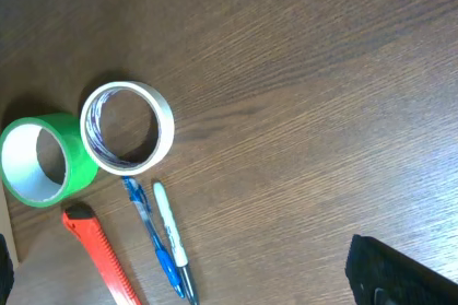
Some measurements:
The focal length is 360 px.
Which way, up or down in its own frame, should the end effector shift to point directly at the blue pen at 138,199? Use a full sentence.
To aim directly at the blue pen at 138,199, the end effector must shift, in its own frame, down.
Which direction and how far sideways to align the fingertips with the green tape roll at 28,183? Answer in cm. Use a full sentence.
The horizontal offset in the image from the tool tip to the green tape roll at 28,183 is 16.5 centimeters left.
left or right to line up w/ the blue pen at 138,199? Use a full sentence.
The blue pen at 138,199 is positioned to the gripper's left.
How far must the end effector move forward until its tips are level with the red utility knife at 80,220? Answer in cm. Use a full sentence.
Projected onto the approach axis, the distance from the fingertips to the red utility knife at 80,220 comes to 22.7 centimeters.
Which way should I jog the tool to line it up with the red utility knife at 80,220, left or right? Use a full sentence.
Horizontally, the red utility knife at 80,220 is offset from the gripper to the left.
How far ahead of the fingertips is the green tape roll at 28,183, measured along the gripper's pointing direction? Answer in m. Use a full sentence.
In the pointing direction, the distance still to close between the jaws and the green tape roll at 28,183 is 0.242 meters.
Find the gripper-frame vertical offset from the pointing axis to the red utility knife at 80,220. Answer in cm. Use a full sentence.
The TCP, moving up or down in the gripper's frame to center on the red utility knife at 80,220, needs to go 18.0 centimeters down.
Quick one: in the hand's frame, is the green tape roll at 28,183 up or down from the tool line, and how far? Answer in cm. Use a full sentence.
The gripper's vertical error to the green tape roll at 28,183, expressed in its own frame, is 14.4 centimeters down.
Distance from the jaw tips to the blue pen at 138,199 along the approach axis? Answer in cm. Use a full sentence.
The gripper's remaining advance to be level with the blue pen at 138,199 is 22.5 centimeters.
